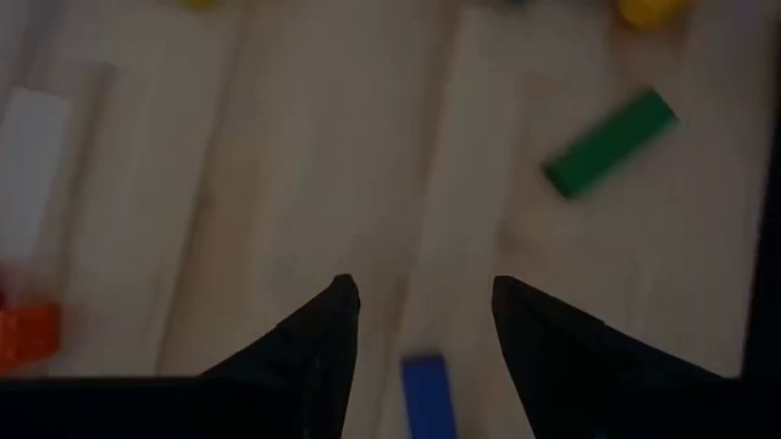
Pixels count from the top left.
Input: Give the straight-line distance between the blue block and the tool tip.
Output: 12.7 cm
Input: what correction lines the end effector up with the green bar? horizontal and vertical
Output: 11.2 cm to the right / 2.3 cm up
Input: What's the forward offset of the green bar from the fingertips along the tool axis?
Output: 12.8 cm
